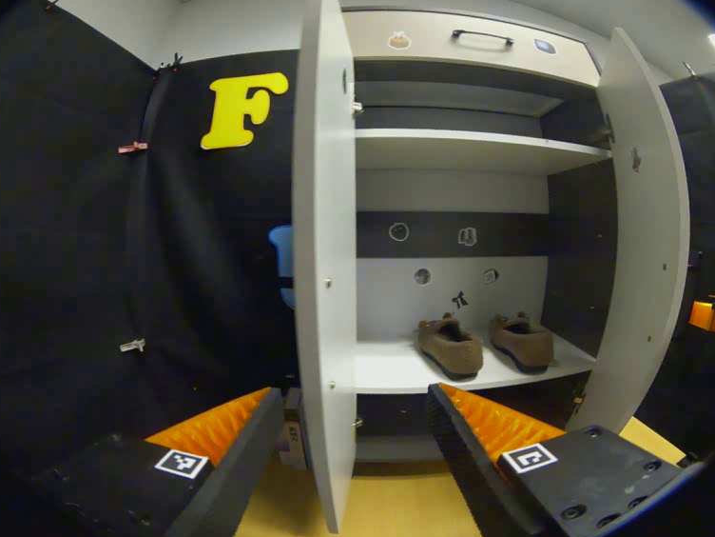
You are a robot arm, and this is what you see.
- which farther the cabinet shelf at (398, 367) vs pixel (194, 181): pixel (194, 181)
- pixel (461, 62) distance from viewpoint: 41 cm
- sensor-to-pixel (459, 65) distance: 42 cm
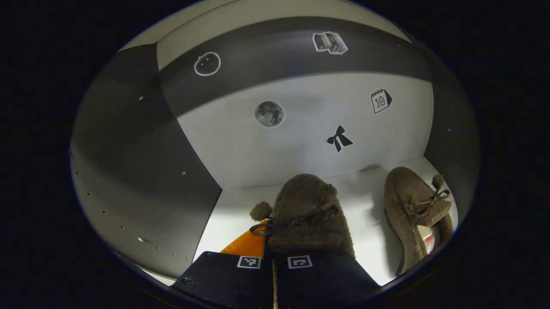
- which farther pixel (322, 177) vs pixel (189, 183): pixel (322, 177)
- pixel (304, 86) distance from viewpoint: 14 cm
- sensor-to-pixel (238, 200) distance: 25 cm
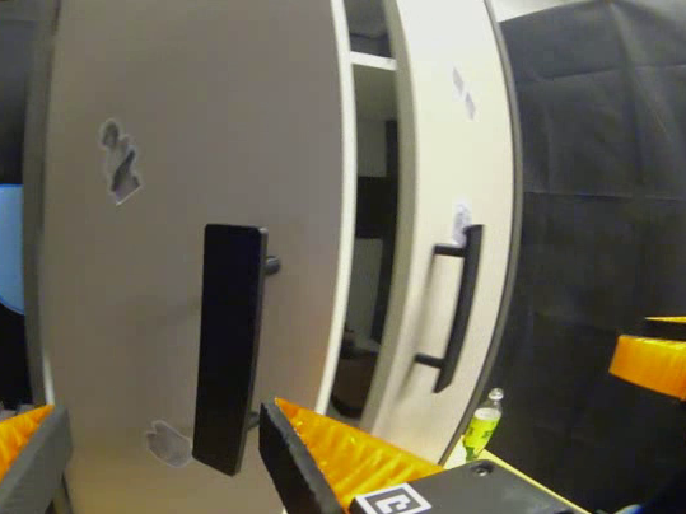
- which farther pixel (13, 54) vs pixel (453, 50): pixel (13, 54)
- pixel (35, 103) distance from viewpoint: 25 cm
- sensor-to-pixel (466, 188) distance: 27 cm
